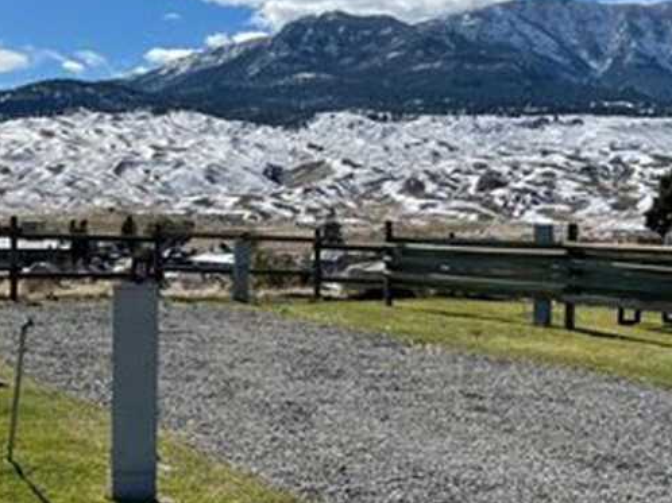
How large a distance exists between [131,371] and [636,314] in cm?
1396

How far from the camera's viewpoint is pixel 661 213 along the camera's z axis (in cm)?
2818

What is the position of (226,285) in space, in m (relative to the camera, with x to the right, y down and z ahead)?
(-2.53, 0.77, 24.64)

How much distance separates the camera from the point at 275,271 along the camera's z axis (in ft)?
64.5

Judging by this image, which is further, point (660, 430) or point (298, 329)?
point (298, 329)

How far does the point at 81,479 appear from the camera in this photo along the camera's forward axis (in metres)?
6.31

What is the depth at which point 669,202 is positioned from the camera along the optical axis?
89.6ft

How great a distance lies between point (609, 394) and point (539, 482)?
3822 millimetres

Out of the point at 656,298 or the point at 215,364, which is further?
the point at 656,298

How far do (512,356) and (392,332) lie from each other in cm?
226

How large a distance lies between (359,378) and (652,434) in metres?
3.13

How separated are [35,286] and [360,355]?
380 inches

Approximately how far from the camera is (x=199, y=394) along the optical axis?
31.4 feet

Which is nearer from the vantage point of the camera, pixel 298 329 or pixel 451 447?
pixel 451 447

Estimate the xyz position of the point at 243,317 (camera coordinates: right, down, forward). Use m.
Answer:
(-1.38, 0.99, 16.07)

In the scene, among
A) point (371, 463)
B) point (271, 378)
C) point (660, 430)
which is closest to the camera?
point (371, 463)

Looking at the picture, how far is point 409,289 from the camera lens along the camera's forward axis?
20.4 m

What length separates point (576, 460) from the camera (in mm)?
7621

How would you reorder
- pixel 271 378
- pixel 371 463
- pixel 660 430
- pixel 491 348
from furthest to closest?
pixel 491 348 > pixel 271 378 > pixel 660 430 > pixel 371 463

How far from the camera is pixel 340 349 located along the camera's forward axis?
12885 millimetres

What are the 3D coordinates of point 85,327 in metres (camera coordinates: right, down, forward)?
(-3.33, 1.01, 14.13)

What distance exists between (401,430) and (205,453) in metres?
1.73

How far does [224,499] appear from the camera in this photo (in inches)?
240
